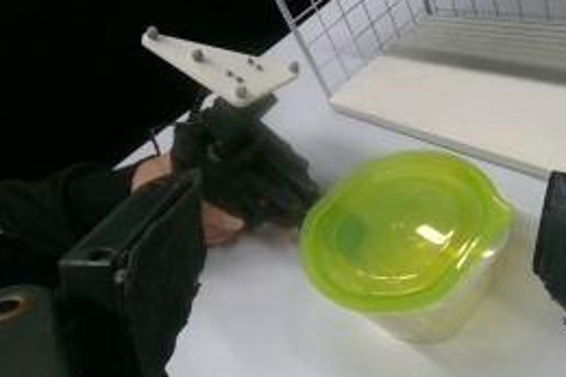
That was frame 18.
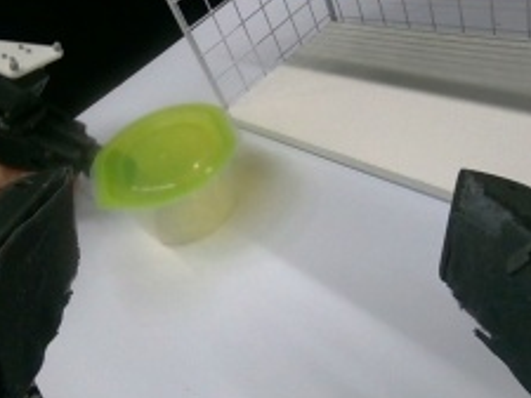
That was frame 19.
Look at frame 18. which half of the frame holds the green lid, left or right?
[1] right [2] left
[1]
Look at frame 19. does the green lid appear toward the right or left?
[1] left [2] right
[1]
